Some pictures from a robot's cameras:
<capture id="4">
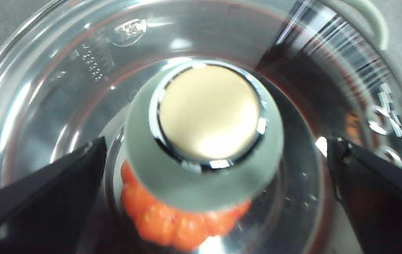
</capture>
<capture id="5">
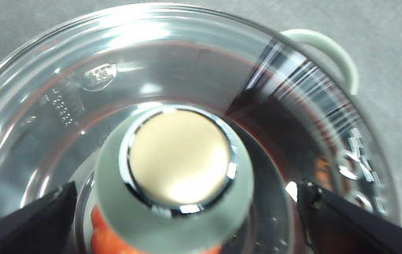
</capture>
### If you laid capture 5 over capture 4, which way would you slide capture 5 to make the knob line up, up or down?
up

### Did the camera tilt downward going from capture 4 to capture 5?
no

